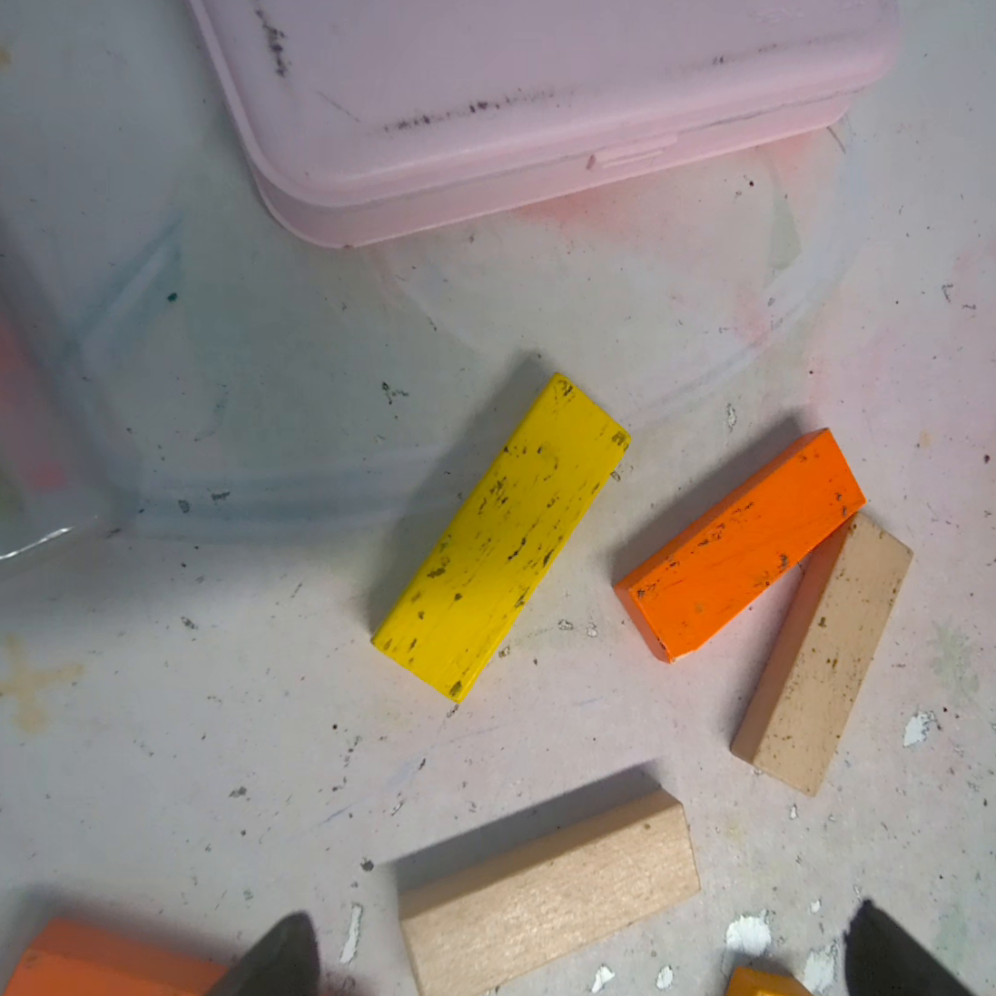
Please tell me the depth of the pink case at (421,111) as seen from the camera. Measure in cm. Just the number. 15
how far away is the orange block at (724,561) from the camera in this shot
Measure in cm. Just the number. 19
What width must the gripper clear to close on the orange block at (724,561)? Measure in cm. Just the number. 3
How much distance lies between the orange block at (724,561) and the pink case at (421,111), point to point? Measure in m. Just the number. 0.14
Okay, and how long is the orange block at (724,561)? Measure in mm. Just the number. 90
